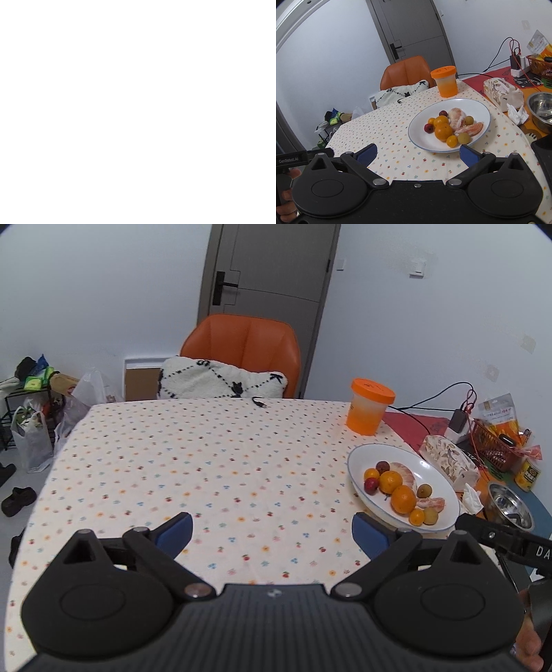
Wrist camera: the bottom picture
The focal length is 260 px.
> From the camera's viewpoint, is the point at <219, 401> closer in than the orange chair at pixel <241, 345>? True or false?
True
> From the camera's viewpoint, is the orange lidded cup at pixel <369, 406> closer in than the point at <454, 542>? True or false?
False
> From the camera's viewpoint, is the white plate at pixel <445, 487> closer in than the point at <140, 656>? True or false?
False
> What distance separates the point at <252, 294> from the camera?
145.4 cm
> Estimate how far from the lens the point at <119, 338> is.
131.7 cm
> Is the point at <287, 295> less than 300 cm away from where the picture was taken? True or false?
True
